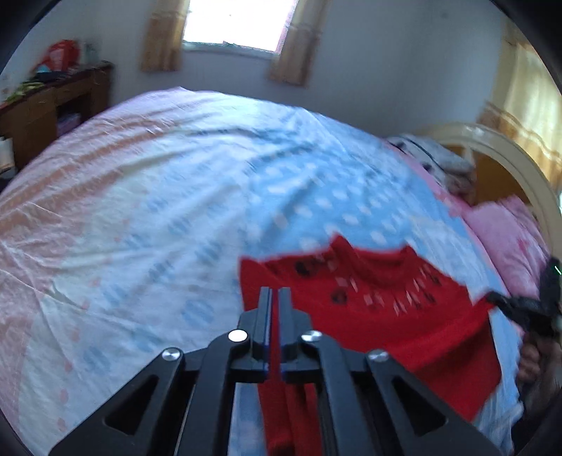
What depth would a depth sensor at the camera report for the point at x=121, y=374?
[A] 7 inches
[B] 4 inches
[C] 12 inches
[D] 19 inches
B
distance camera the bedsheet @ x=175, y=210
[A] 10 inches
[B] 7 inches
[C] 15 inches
A
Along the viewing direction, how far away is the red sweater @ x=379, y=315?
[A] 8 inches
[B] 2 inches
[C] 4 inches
A
